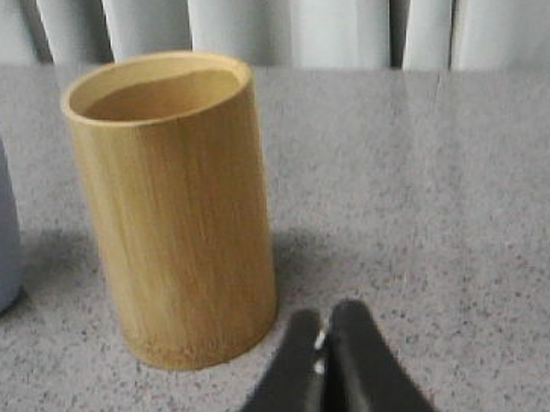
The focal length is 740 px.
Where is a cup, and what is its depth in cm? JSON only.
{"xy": [162, 123], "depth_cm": 29.0}
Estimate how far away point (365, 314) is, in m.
0.110
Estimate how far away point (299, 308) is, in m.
0.385
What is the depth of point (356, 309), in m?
0.111
